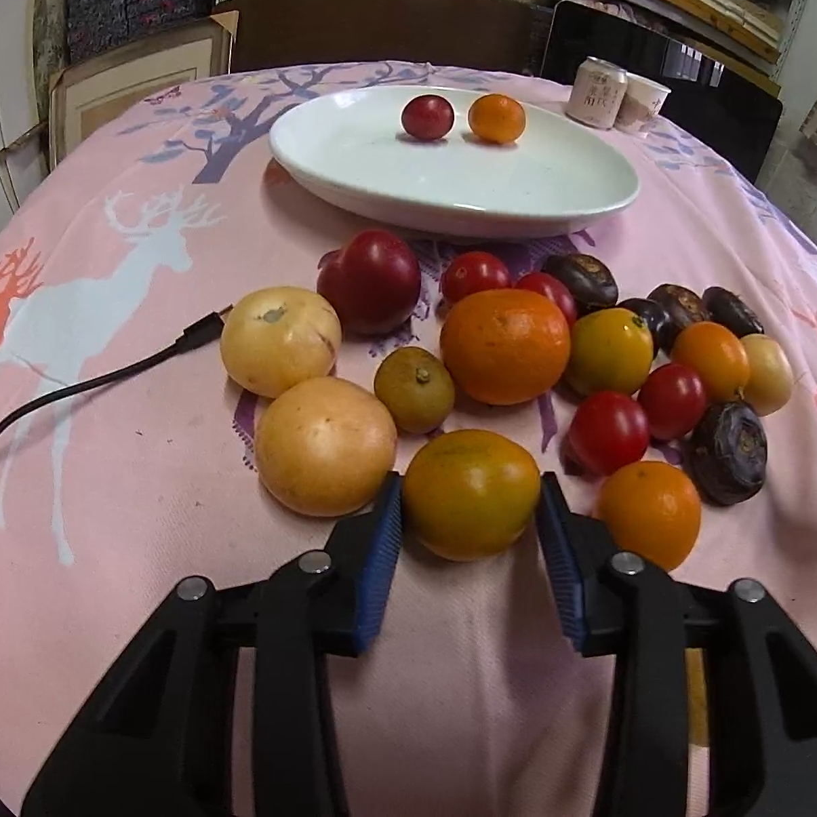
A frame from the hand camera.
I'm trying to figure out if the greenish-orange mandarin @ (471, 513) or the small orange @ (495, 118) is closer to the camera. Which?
the greenish-orange mandarin

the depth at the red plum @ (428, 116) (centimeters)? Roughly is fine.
26cm

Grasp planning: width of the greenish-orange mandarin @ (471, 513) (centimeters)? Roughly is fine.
4cm

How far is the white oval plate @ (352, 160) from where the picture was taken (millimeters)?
251mm

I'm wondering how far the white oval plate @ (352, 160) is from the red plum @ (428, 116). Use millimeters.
68mm

